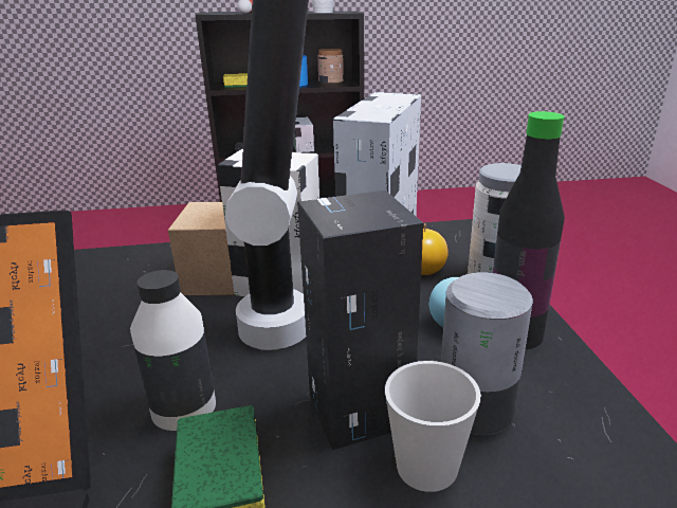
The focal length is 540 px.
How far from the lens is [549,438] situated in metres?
0.433

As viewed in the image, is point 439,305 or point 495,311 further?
point 439,305

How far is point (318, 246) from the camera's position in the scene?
1.186 feet

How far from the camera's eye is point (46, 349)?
398 millimetres

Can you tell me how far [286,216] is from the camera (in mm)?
489

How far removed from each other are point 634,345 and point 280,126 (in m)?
1.952

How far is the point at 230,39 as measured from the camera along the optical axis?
185.7 cm

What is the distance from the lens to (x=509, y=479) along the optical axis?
0.399 metres

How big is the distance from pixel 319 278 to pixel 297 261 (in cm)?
23.4

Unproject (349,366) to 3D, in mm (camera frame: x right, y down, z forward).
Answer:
(8, 84, 400)

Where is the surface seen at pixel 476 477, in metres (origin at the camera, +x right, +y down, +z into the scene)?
(0.105, 0.170, 0.402)

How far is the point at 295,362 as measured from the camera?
535 millimetres

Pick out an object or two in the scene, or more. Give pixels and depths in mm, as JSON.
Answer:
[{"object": "cup", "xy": [431, 401], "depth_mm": 418}, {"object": "can", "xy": [488, 342], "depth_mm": 393}, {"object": "box", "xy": [201, 250], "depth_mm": 627}, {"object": "bottle", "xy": [171, 351], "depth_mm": 425}]

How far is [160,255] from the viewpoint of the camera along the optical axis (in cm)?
75.4

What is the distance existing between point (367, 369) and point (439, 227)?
450 mm

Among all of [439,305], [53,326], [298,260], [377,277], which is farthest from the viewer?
[298,260]

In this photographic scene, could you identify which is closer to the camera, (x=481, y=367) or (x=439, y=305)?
(x=481, y=367)

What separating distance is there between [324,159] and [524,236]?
1.649 m
